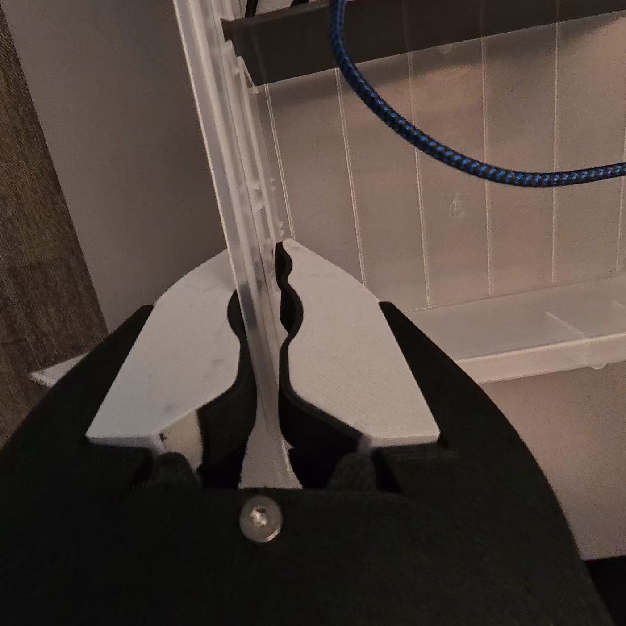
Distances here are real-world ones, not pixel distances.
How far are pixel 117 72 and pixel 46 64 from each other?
34 mm

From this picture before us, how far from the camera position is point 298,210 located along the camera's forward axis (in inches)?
7.33

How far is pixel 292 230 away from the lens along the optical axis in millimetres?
190

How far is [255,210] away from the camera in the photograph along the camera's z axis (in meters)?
0.111

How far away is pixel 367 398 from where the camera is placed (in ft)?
0.246

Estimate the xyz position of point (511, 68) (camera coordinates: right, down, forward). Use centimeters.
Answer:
(9.4, -12.0, 17.2)

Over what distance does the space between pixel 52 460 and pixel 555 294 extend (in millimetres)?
241

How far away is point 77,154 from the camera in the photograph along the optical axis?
0.529 ft

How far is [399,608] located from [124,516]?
0.121 feet

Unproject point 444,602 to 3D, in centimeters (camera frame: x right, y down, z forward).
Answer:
(1.5, 3.3, 5.0)

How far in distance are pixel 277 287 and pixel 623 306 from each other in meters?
0.192

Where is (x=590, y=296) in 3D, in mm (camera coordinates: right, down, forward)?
(150, -12, 218)

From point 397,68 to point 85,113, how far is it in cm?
15.4

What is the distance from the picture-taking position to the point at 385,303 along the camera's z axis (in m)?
0.099

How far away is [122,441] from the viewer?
0.208 ft

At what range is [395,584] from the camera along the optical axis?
0.165 ft

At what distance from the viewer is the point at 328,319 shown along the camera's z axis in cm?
9.2

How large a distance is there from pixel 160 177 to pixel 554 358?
20.8cm
